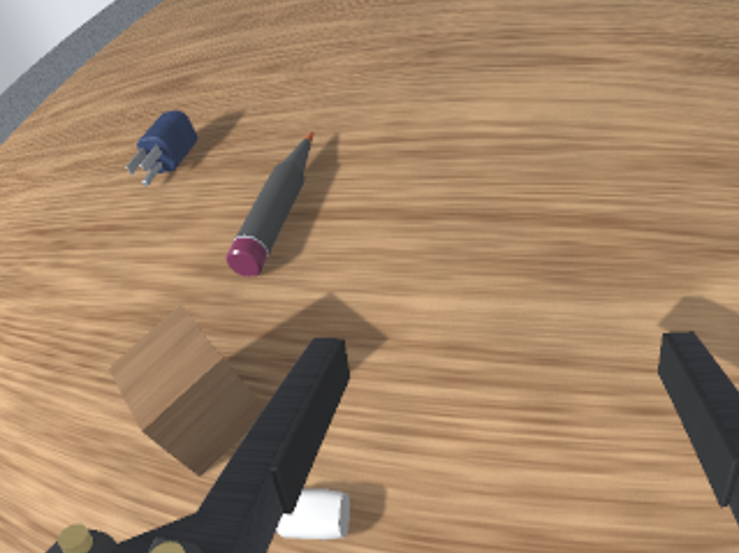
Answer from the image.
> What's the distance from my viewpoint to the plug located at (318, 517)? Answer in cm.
Roughly 15.1 cm.
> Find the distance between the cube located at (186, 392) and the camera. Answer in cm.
Roughly 16.4 cm.
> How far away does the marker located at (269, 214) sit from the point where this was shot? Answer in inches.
Roughly 9.7 in.
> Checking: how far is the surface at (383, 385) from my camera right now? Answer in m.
Roughly 0.186 m.
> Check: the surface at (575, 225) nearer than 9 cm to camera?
No.
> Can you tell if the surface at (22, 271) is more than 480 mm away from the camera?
No.
